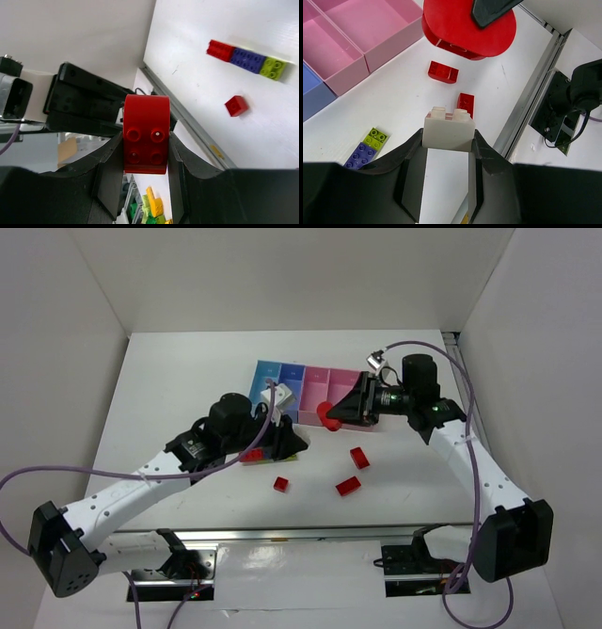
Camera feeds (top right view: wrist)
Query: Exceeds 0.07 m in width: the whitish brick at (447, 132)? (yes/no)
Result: No.
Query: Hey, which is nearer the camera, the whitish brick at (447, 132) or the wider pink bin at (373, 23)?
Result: The whitish brick, I think.
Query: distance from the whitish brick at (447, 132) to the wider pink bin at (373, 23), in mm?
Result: About 383 mm.
